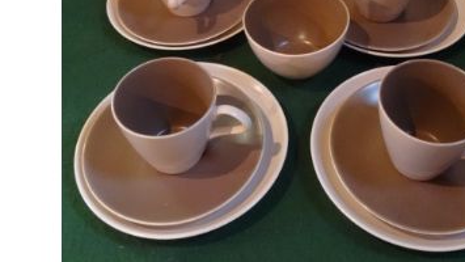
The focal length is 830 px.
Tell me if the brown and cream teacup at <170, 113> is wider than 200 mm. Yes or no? no
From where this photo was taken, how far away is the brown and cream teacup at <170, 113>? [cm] 70.7 cm
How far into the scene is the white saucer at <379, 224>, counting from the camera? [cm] 64.8 cm
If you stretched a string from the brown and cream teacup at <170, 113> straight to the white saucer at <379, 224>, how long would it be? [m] 0.198 m
